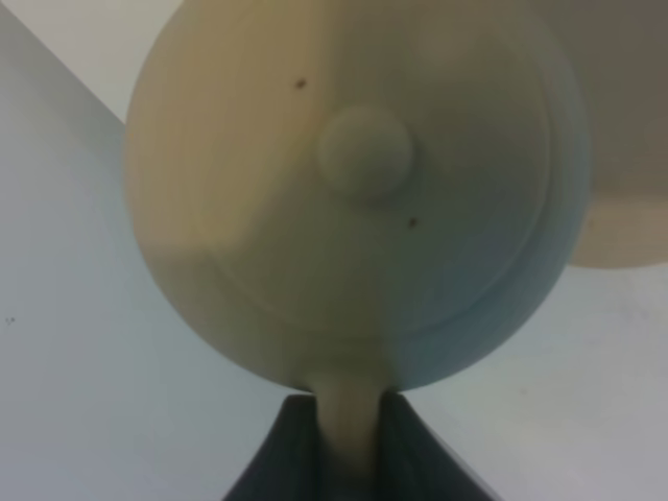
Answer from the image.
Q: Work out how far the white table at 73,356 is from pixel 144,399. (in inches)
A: roughly 2.2 in
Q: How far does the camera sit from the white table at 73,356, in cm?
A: 43.2 cm, roughly.
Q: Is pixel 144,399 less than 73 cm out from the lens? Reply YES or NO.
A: YES
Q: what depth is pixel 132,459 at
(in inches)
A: Around 17.4 in.
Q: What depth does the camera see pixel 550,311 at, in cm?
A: I'd estimate 27.3 cm.
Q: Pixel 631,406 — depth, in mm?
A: Roughly 289 mm from the viewpoint.
